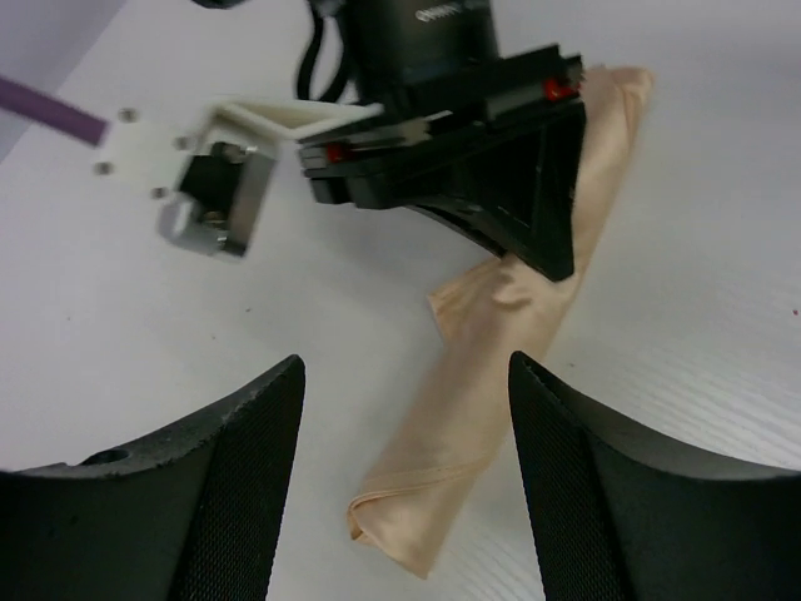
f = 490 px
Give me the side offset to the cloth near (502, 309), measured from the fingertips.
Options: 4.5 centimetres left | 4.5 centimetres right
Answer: 4.5 centimetres right
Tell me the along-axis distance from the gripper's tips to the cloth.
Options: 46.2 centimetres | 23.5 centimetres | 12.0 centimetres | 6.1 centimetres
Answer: 6.1 centimetres
